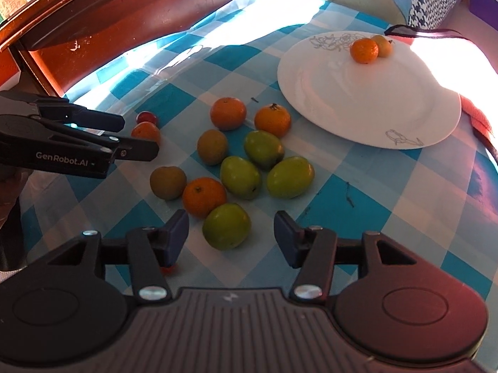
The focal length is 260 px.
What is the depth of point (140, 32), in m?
0.38
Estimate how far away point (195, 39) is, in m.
0.40
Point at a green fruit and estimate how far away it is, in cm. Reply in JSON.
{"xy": [227, 226], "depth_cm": 16.3}
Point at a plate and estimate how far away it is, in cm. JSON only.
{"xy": [368, 100], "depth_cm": 22.6}
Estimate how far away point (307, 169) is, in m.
0.18
